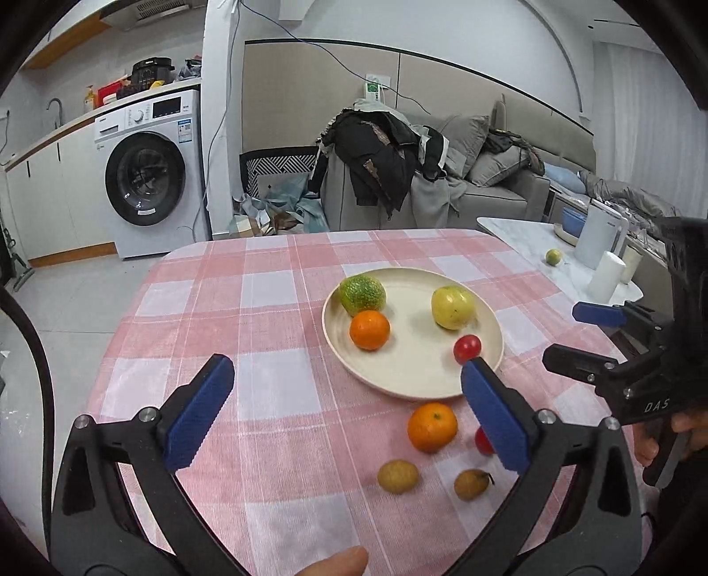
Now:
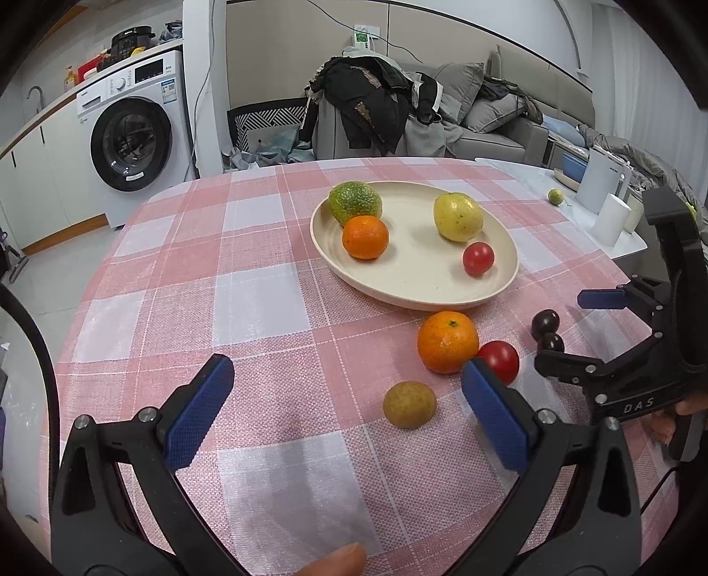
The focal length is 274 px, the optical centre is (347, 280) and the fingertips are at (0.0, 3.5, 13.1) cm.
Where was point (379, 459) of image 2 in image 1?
[372, 514]
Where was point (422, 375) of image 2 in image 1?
[410, 454]
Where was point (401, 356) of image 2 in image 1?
[394, 438]
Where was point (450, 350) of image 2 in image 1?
[433, 437]
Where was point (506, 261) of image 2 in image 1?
[492, 348]
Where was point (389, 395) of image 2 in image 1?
[383, 468]
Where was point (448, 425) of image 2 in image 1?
[427, 490]
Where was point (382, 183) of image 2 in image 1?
[387, 269]
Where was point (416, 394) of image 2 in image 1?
[404, 468]
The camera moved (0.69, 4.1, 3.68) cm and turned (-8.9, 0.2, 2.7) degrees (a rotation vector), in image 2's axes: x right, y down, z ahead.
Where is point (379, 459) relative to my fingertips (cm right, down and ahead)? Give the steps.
In image 1: (372, 514)
Lens distortion: too large to triangulate
Estimated depth ≈ 11.6 cm
Right of the camera ≈ 1.6 cm
Down from the camera ≈ 9.0 cm
Offset = (right, down, depth) - fingertips = (1.6, 9.0, 11.6) - (0.0, 3.5, 13.1) = (1.6, 5.5, -1.5) cm
If I closed now, would that point be between the fingertips? no
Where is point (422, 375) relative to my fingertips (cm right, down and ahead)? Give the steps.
In image 1: (410, 454)
Lens distortion: too large to triangulate
Estimated depth ≈ 15.3 cm
Right of the camera ≈ 4.5 cm
Down from the camera ≈ 5.7 cm
Offset = (right, down, depth) - fingertips = (4.5, 5.7, 15.3) - (0.0, 3.5, 13.1) = (4.5, 2.2, 2.2) cm
If I closed now, would that point be between the fingertips? no
